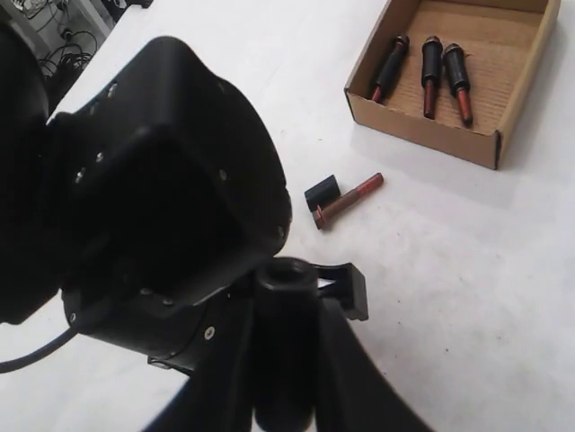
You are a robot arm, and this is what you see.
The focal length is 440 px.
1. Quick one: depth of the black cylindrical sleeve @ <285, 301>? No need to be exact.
97 mm
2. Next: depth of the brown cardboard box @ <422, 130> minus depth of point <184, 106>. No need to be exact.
214 mm
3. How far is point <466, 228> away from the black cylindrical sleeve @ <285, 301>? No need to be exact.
260 mm
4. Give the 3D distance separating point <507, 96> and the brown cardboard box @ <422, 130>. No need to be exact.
79 mm
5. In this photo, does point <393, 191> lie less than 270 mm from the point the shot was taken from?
No
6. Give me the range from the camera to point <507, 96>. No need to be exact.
362 mm
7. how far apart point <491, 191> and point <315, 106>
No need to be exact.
190 mm
